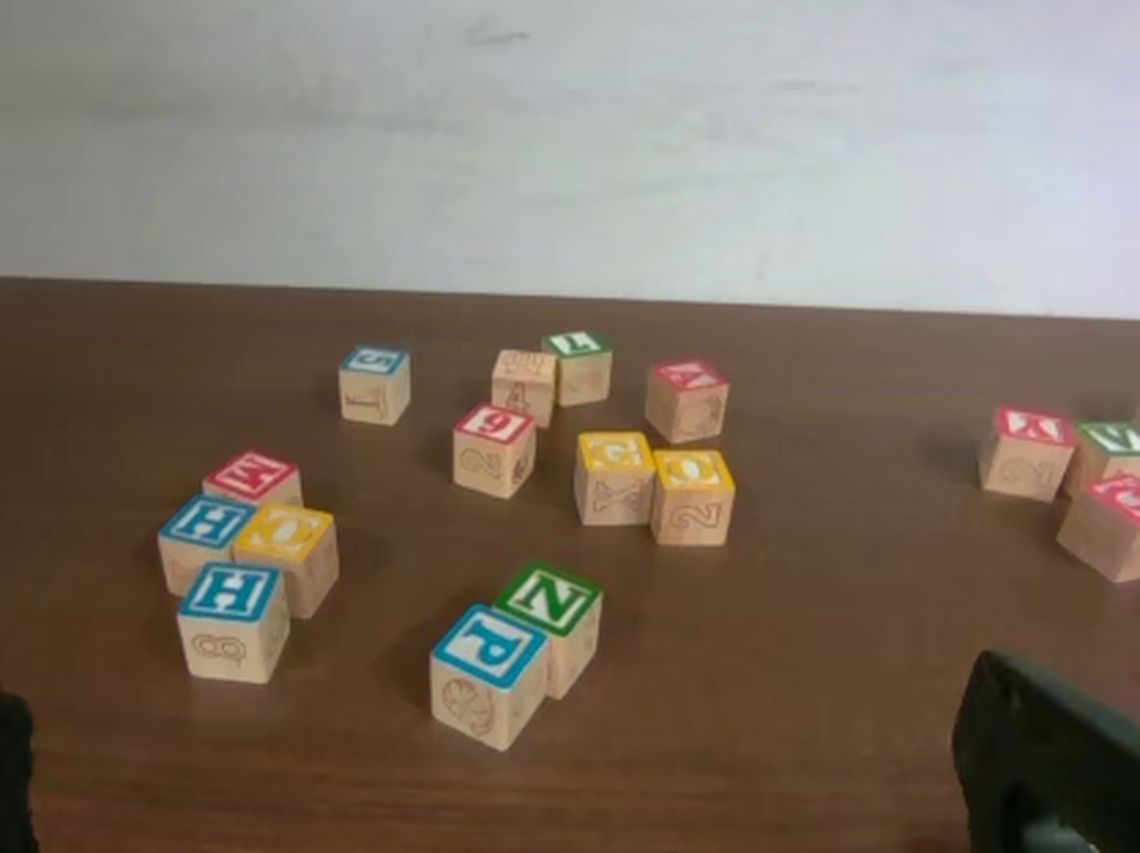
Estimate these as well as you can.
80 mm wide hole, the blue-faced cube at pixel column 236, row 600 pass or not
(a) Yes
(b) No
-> (a) Yes
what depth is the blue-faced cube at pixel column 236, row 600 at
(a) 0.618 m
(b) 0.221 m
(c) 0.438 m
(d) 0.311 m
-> (d) 0.311 m
